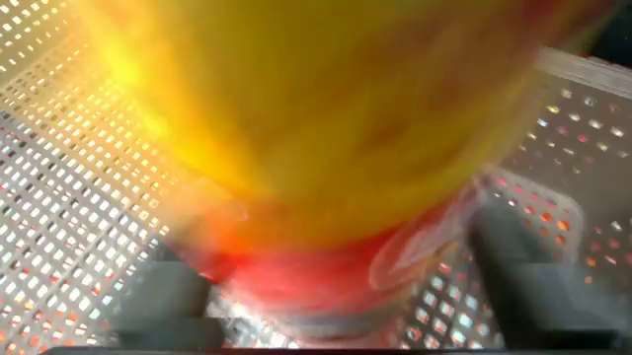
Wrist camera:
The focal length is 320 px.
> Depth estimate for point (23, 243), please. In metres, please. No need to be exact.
I'd estimate 0.25 metres.
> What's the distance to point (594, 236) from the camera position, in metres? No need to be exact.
Maybe 0.19 metres.
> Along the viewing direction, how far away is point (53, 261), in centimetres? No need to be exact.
24 centimetres or so.
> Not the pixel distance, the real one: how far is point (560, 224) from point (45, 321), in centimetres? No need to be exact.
~35 centimetres
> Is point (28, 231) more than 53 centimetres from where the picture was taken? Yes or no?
no
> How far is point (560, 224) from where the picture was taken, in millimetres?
205 millimetres, roughly.
